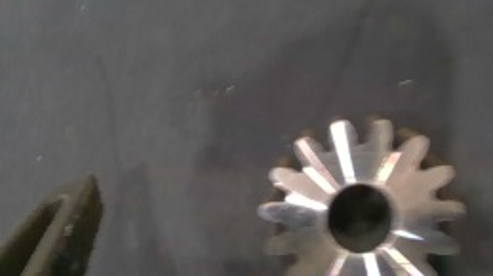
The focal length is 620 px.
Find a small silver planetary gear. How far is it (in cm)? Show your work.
Pixel: (360, 212)
Edge pixels: (280, 231), (439, 199)
Span in the image = √((439 − 280)² + (231 − 199)²) = 162 px
Actual span ≈ 3.8 cm
Depth = focal length × actual span ÷ span in the image = 620 × 3.8 ÷ 162 = 14.5 cm
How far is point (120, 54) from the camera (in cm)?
15.2
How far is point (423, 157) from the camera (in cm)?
15.1
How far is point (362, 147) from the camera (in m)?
0.145
